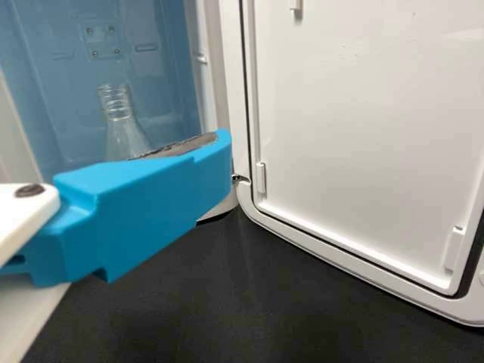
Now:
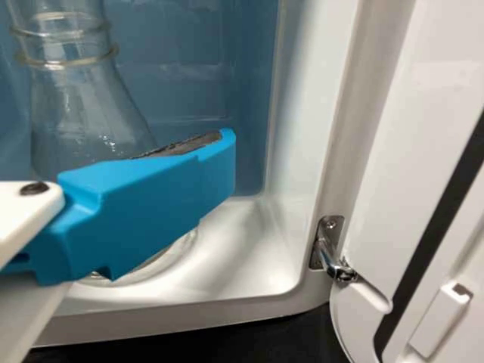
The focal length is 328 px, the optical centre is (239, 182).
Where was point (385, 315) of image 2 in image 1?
[250, 186]
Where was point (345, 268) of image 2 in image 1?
[235, 175]
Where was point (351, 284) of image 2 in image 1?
[240, 182]
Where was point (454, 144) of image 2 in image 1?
[244, 119]
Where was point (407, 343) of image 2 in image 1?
[257, 191]
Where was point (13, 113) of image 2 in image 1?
[58, 156]
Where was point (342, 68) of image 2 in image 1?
[214, 103]
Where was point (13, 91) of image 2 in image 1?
[57, 143]
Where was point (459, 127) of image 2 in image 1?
[243, 114]
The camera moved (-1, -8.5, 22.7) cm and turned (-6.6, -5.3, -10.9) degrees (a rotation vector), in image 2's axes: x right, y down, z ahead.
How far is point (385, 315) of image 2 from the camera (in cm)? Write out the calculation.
Same point in image 1: (250, 186)
Lens distortion: small
Corrected for the turn = (250, 186) rotated by (6.6, 5.3, 10.9) degrees = (283, 153)
Shift in y = 153 - 315 = -162 px
Pixels from centre = 153 - 182 = -29 px
Depth = (focal length · move down - pixels from centre · move ahead) / shift = (328 · (-8.5) - (-29) · 22.7) / (-162) = (-2788 - (-658.3)) / (-162) = -2129.7 / (-162) = 13.1 cm
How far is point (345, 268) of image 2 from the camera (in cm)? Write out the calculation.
Same point in image 1: (235, 175)
Lens distortion: small
Corrected for the turn = (235, 175) rotated by (6.6, 5.3, 10.9) degrees = (270, 139)
Shift in y = 139 - 268 = -129 px
Pixels from centre = 139 - 182 = -43 px
Depth = (focal length · move down - pixels from centre · move ahead) / shift = (328 · (-8.5) - (-43) · 22.7) / (-129) = (-2788 - (-976.1)) / (-129) = -1811.9 / (-129) = 14.0 cm
